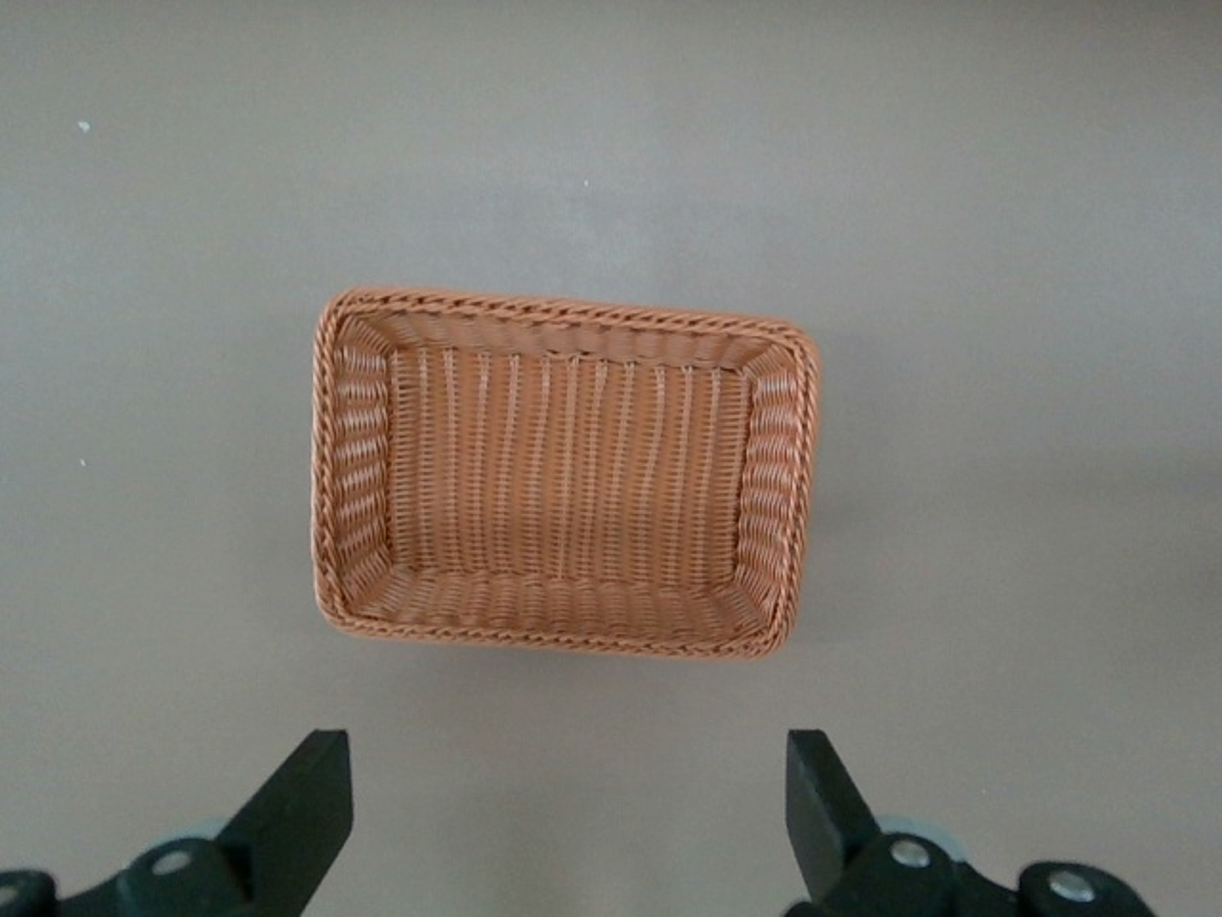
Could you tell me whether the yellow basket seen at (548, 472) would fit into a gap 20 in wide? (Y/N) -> Y
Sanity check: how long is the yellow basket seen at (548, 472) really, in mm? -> approximately 342 mm
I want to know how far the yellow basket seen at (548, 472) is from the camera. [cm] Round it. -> approximately 57 cm
